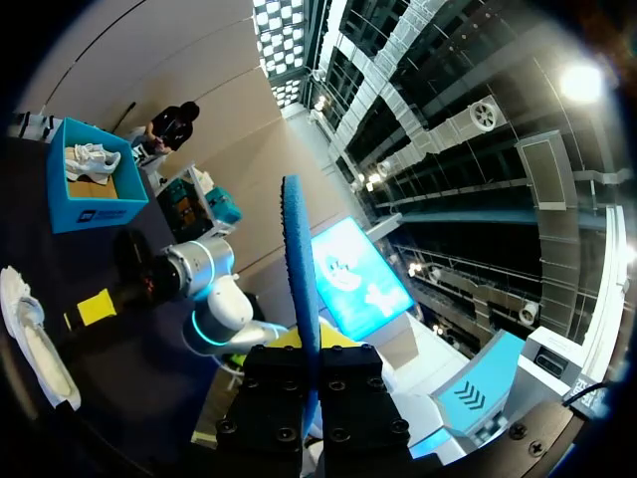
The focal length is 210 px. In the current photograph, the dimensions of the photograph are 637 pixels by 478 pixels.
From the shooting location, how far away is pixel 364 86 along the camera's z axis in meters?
3.667

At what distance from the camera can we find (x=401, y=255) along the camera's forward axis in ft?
23.583

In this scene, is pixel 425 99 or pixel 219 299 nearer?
pixel 219 299

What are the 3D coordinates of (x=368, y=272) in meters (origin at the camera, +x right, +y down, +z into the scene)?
(0.443, 0.241, 1.747)

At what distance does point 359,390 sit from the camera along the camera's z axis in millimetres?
65

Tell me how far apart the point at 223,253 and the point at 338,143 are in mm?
7073

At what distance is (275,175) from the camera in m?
2.329

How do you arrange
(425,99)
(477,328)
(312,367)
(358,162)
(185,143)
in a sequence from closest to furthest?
(312,367) → (185,143) → (425,99) → (477,328) → (358,162)

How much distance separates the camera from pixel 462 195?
391.1cm

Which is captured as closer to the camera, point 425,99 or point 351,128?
point 425,99

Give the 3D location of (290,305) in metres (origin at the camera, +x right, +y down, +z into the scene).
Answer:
(-0.281, 0.648, 2.160)

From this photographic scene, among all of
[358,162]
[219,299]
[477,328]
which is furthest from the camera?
[358,162]

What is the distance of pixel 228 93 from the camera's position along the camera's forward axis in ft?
5.733

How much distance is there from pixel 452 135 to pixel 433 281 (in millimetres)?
4780

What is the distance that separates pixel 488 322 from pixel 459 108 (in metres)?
5.172

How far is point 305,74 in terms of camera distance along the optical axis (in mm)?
5166

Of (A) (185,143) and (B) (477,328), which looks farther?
(B) (477,328)

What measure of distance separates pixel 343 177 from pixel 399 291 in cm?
646.3

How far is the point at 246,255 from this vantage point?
2.259 m

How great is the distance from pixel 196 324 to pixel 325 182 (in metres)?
2.266

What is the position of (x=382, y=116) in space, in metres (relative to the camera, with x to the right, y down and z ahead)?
(1.639, -3.178, 4.360)

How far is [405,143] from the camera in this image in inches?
173.27

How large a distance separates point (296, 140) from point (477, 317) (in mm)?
6171
